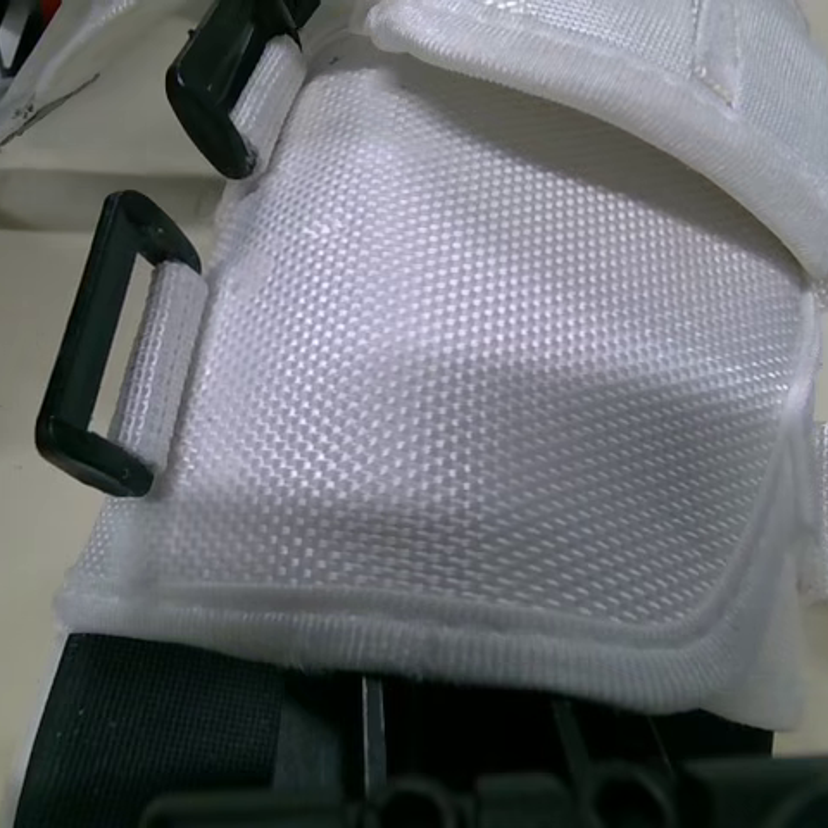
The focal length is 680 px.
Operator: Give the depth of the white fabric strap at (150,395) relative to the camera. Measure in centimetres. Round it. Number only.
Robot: 7
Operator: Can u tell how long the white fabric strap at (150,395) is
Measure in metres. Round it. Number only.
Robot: 0.02
